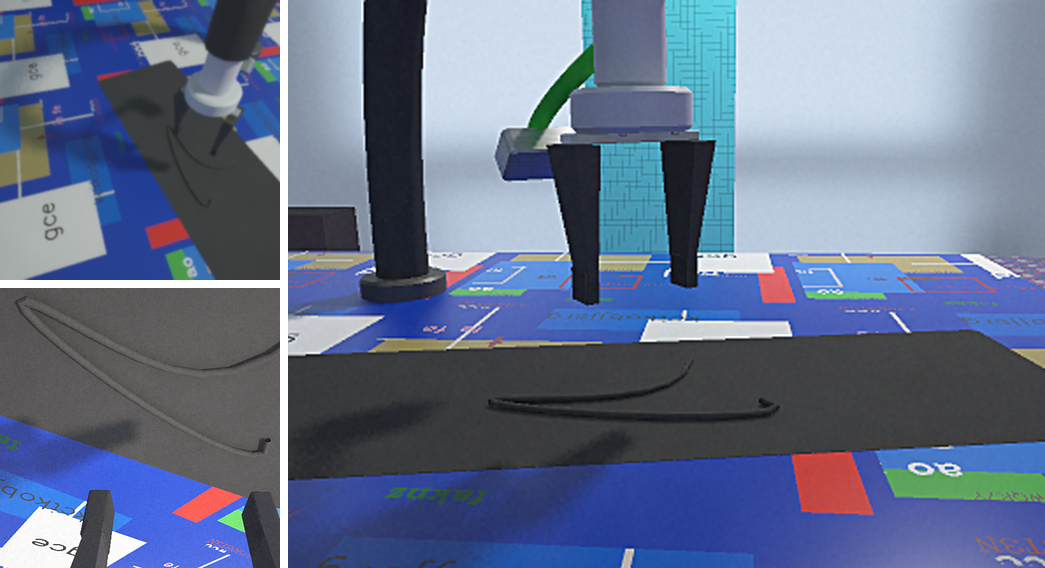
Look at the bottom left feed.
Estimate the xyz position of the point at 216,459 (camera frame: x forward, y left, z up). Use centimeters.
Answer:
(22.5, -6.1, -2.5)

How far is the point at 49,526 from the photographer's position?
31.4 centimetres

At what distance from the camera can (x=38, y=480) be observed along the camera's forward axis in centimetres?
25.6

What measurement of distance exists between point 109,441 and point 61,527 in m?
0.15

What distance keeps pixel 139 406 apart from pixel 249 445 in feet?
0.30

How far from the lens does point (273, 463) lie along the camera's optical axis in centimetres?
22.5

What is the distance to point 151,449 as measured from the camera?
220 mm

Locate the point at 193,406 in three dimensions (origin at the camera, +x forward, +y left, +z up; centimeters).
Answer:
(18.9, -3.6, 1.5)

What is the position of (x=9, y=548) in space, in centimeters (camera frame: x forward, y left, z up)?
(35.7, 15.8, -14.6)

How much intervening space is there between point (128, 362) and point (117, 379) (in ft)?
0.05

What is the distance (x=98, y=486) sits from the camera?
0.846 feet

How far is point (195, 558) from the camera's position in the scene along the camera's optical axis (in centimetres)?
36.1

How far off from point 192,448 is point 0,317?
0.489 ft

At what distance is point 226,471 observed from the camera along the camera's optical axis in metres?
0.23

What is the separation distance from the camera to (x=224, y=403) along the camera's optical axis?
0.610ft

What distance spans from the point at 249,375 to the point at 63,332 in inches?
4.37

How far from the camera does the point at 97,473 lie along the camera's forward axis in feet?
0.80
